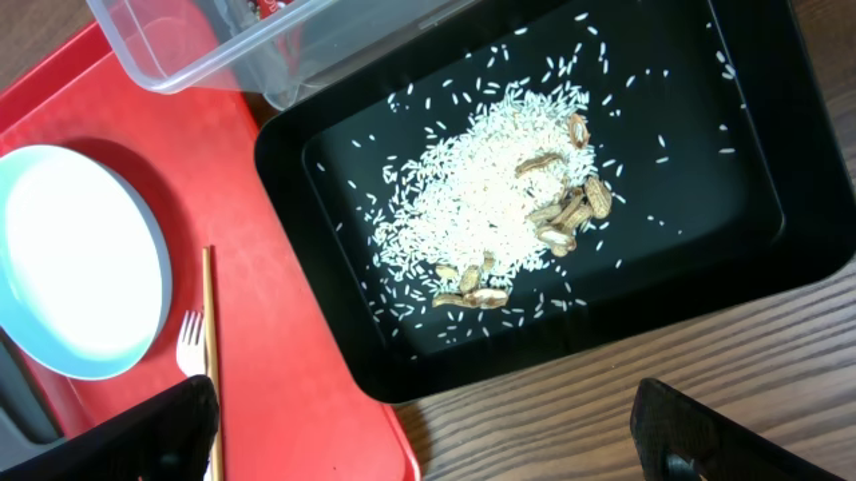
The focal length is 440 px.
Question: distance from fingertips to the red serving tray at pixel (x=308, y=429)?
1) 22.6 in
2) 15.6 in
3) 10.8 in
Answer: 3

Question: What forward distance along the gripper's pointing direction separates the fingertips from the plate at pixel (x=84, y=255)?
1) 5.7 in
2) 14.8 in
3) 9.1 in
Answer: 3

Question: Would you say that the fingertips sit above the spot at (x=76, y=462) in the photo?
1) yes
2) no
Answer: 1

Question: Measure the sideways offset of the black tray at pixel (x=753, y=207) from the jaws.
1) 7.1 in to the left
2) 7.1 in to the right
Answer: 2

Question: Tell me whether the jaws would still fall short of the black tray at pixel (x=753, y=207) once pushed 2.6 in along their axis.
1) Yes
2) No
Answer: 1

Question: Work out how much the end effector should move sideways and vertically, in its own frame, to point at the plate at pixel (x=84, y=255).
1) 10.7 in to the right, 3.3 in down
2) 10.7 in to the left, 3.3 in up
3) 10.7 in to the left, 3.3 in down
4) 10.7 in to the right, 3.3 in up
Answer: 3

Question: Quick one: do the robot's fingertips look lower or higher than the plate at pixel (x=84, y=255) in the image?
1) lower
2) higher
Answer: 1

